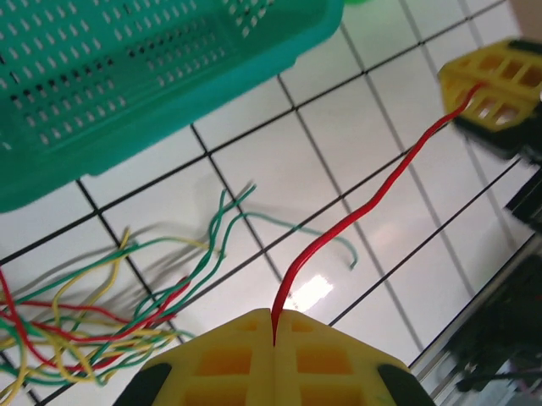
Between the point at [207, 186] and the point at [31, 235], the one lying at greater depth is the point at [207, 186].
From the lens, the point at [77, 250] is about two hundred fifty millimetres away.
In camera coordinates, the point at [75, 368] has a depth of two hundred thirty-five millimetres.
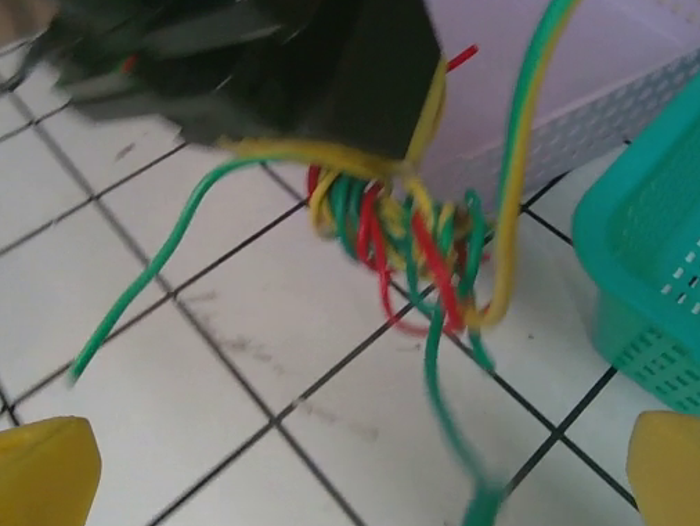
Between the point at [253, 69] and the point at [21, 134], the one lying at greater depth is the point at [21, 134].
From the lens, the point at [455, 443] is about two hundred seventy-one millimetres away.
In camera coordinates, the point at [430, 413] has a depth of two hundred eighty millimetres.
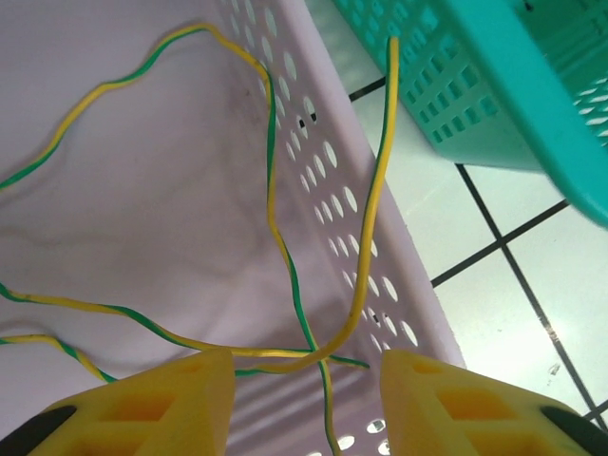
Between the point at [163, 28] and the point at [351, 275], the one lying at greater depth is the point at [163, 28].
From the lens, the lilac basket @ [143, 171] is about one hundred seventy-one millimetres away.
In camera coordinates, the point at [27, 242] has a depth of one hundred sixty-four millimetres.
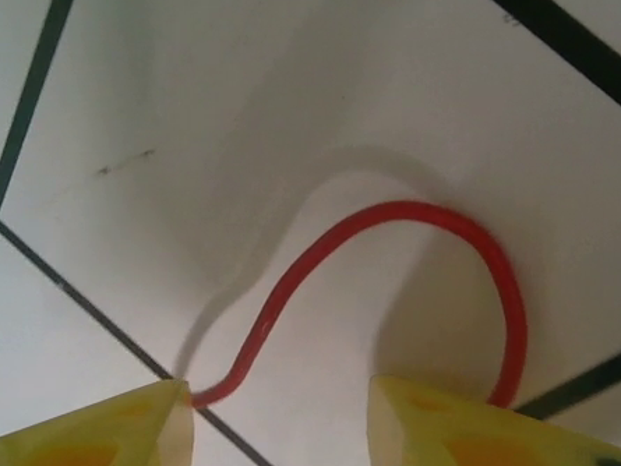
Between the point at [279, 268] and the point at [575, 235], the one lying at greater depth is the point at [279, 268].
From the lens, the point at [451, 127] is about seventy-three millimetres away.
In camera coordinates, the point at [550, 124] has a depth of sixty-nine millimetres.
